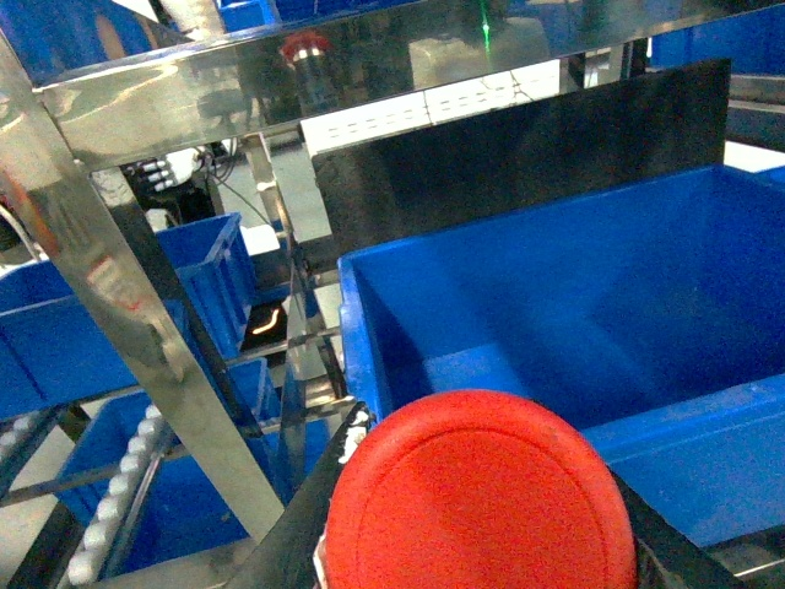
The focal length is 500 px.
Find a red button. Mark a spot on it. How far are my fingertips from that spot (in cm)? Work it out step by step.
Where the fingertips would meet: at (446, 418), depth ≈ 10.0 cm
Red button: at (478, 508), depth ≈ 6.4 cm
Forward = object depth - fingertip depth = 6.4 - 10.0 = -3.6 cm
Right of the fingertips ≈ 0.1 cm
Down from the fingertips ≈ 0.4 cm
Total distance = sqrt(forward^2 + right^2 + down^2) = sqrt((-3.6)^2 + 0.1^2 + 0.4^2) = 3.6 cm
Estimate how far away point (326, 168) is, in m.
0.53
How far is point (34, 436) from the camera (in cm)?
77.6
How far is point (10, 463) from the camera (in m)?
0.71
